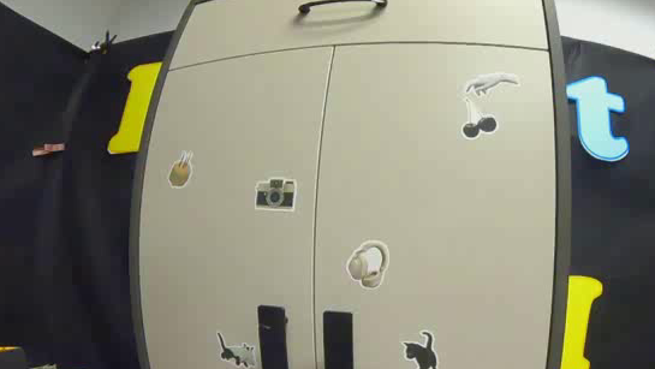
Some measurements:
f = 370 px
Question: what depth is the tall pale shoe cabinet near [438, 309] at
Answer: 36.6 cm from the camera.

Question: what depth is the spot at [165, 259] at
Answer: 48.8 cm from the camera.

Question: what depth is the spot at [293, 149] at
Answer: 45.6 cm from the camera.

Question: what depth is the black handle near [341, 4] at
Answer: 49.5 cm from the camera.

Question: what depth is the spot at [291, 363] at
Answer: 39.8 cm from the camera.

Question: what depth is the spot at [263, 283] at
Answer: 42.8 cm from the camera.

